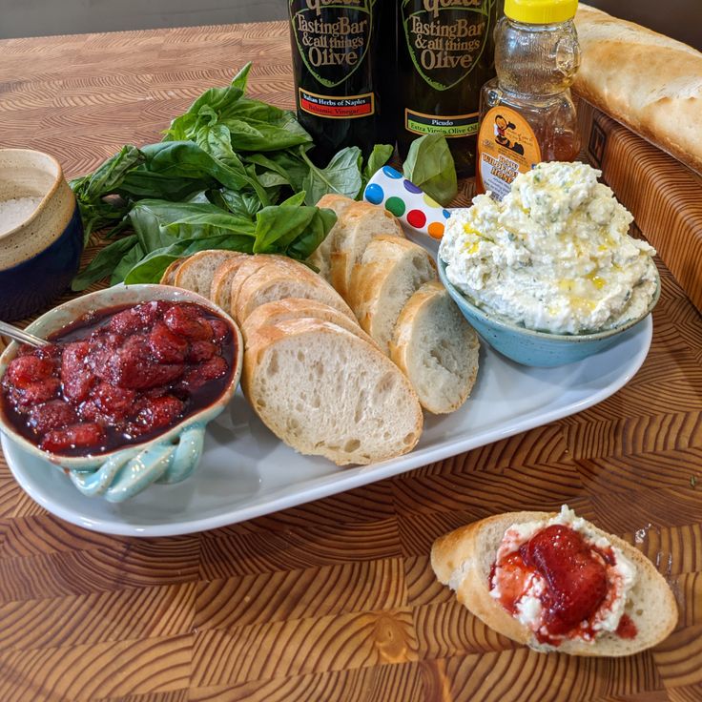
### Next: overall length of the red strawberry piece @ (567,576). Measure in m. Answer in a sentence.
The true length of the red strawberry piece @ (567,576), not its pixel size, is 0.04 metres.

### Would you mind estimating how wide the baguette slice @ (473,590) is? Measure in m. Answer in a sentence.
The baguette slice @ (473,590) is approximately 0.06 metres in width.

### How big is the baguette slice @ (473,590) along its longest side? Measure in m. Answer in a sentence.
End to end, the baguette slice @ (473,590) spans about 0.11 metres.

